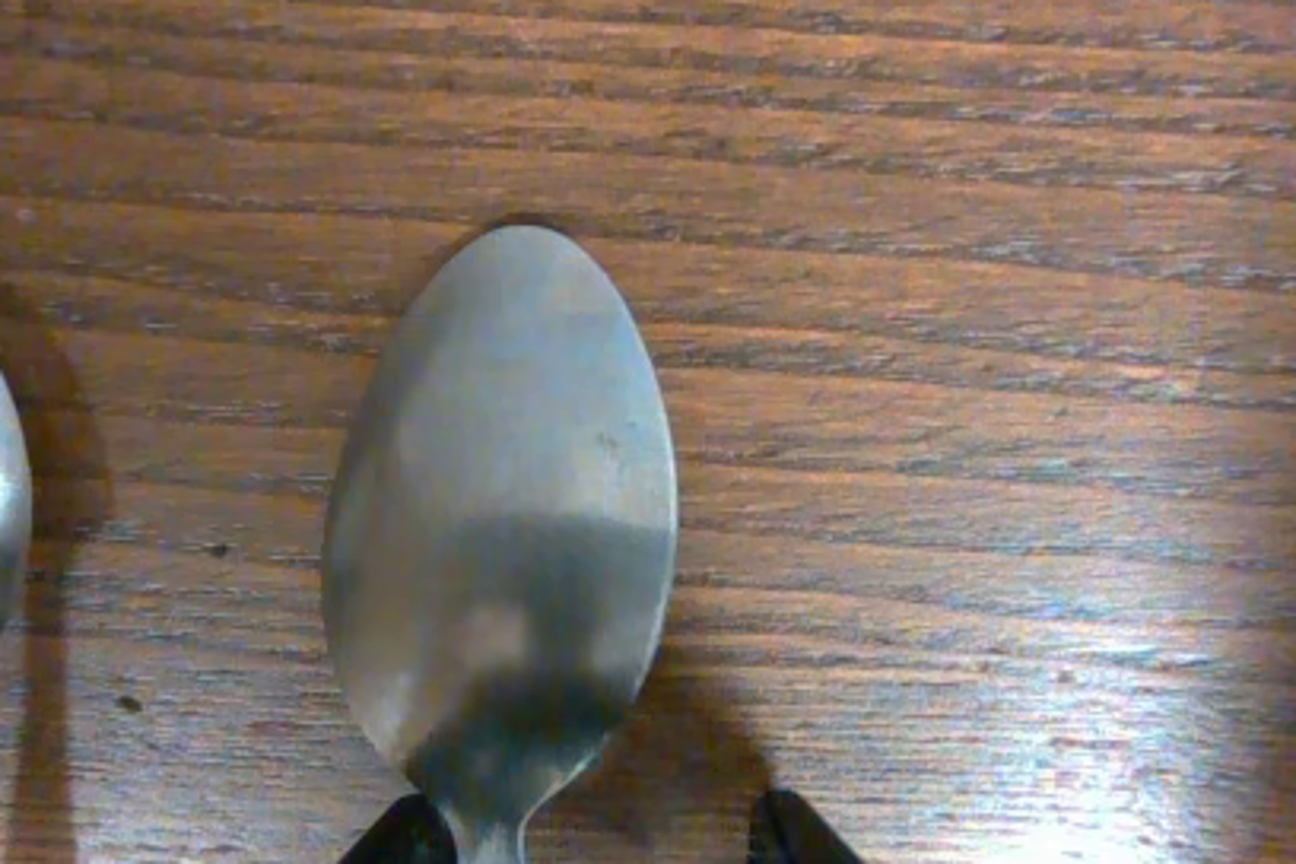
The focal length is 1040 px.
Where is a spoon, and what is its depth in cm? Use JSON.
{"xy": [500, 500], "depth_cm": 8.3}
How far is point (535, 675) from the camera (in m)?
0.085
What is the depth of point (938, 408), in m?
0.087
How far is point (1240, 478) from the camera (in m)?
0.088
